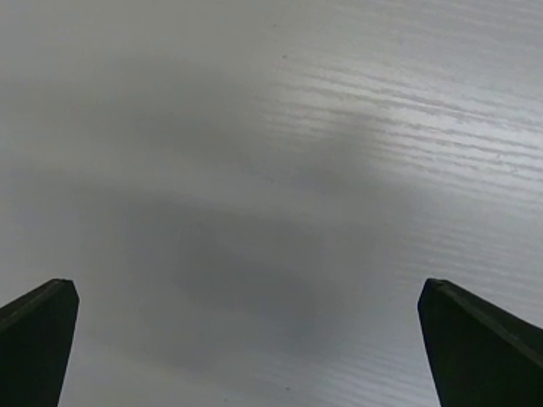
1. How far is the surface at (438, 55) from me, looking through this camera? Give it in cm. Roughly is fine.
~25 centimetres
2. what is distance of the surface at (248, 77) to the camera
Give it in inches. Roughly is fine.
~10 inches
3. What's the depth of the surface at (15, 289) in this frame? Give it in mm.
~288 millimetres
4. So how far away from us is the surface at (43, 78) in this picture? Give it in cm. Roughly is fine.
~27 centimetres
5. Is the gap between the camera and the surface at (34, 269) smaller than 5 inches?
no
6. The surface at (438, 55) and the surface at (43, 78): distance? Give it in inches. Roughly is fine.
~7 inches
